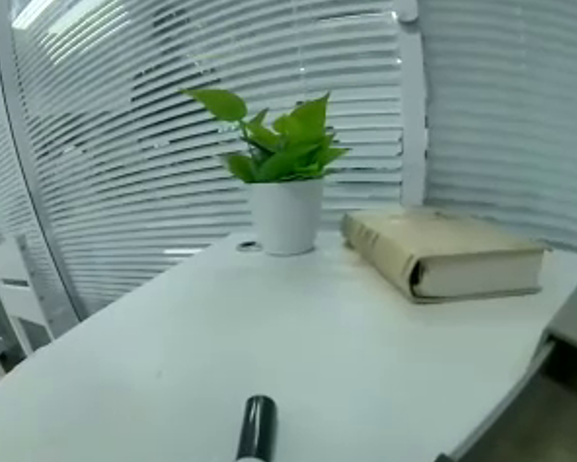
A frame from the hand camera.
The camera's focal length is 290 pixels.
closest to lens, the surface at (14,314) or the surface at (431,351): the surface at (431,351)
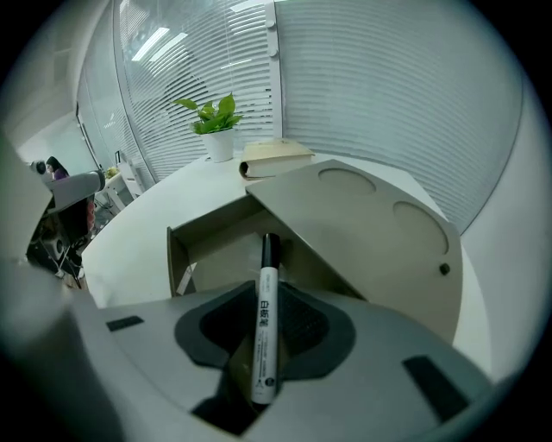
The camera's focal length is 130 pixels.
closest to lens, the open grey-brown cardboard box at (215,246) or the white marker at (266,318): the white marker
